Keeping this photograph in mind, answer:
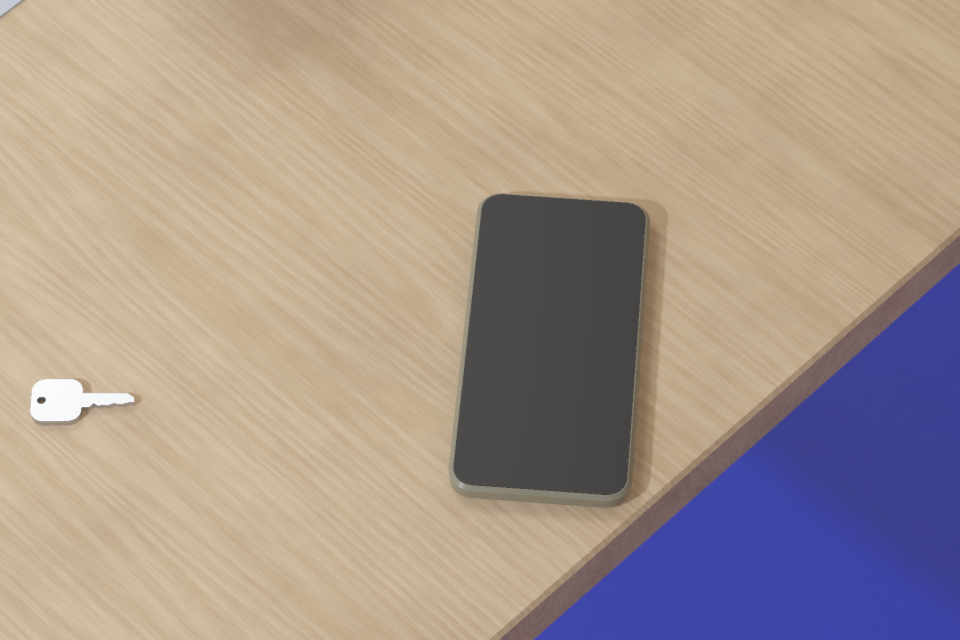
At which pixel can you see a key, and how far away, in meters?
(69, 402), 1.344 meters

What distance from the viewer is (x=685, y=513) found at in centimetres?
219.9

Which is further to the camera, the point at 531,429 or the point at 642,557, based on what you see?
the point at 642,557

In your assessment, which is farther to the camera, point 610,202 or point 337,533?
point 610,202

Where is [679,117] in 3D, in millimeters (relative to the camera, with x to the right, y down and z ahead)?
(89, -90, 1441)

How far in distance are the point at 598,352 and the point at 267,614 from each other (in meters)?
0.18

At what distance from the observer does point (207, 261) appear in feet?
4.57

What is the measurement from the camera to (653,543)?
218.4 centimetres

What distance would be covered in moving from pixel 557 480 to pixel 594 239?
0.12 m

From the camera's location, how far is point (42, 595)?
4.243 ft

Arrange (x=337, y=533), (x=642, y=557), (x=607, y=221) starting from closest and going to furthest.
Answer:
(x=337, y=533)
(x=607, y=221)
(x=642, y=557)

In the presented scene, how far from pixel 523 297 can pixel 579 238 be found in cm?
4.0

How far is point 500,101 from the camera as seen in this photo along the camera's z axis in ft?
4.74

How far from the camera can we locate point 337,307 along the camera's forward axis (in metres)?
1.38

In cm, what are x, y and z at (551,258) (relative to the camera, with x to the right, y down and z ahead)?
(3.1, -2.6, 138.3)

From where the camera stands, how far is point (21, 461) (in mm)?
1331

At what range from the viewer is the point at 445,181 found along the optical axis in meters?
1.42

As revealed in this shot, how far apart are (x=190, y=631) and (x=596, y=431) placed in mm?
187
